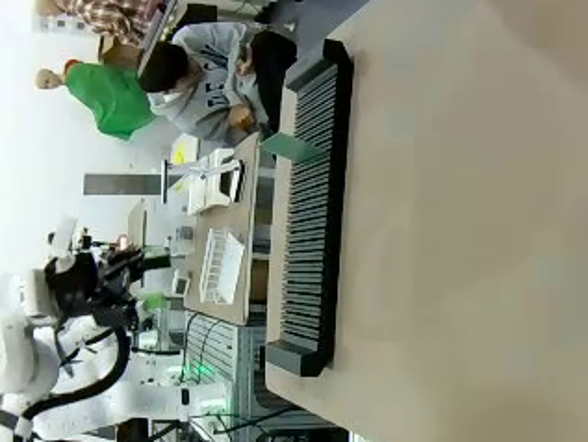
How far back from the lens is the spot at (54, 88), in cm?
504.2cm.
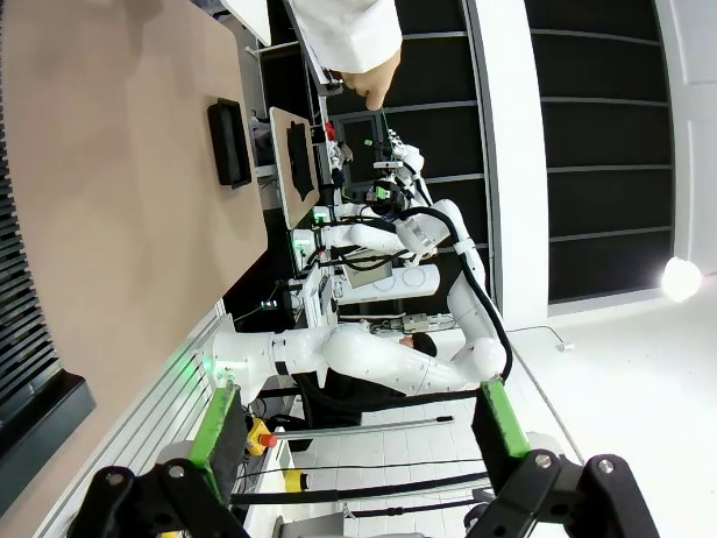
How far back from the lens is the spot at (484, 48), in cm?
395.2cm.
